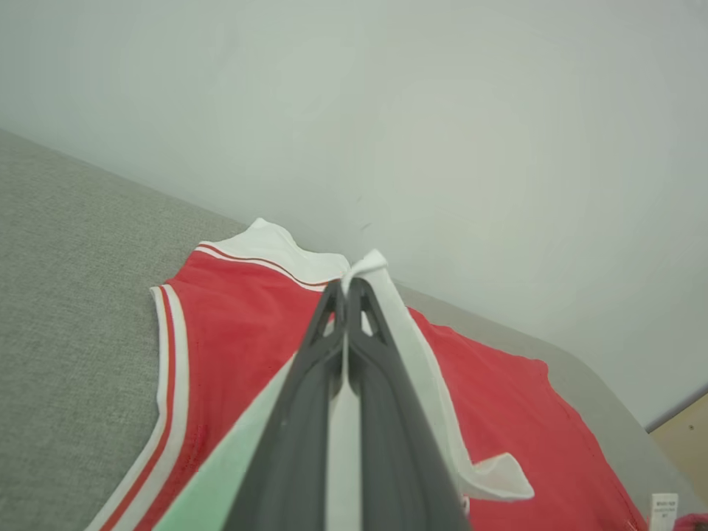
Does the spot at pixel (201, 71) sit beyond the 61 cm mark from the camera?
nope
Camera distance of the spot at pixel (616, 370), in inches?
35.4 in
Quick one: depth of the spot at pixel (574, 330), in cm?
79.2 cm
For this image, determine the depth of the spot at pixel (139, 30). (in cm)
41.4 cm
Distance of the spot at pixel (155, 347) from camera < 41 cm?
yep
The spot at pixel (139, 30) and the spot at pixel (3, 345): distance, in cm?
41.8 cm
